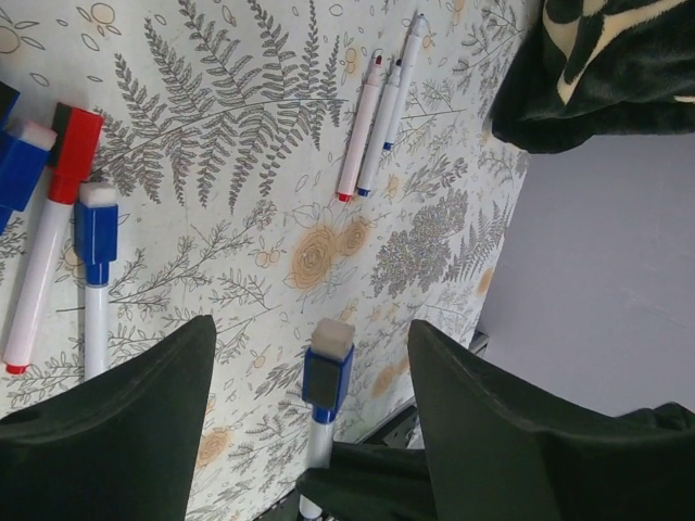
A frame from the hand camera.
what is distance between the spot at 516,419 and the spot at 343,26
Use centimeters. 23.5 centimeters.
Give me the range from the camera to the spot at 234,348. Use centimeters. 28.1 centimeters.
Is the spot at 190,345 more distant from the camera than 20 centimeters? No.
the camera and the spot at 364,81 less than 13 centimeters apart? No.
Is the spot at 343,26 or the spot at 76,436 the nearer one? The spot at 76,436.
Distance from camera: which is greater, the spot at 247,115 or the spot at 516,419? The spot at 247,115.
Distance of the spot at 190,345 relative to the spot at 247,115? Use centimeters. 14.3 centimeters.
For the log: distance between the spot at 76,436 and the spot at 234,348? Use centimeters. 22.6 centimeters.
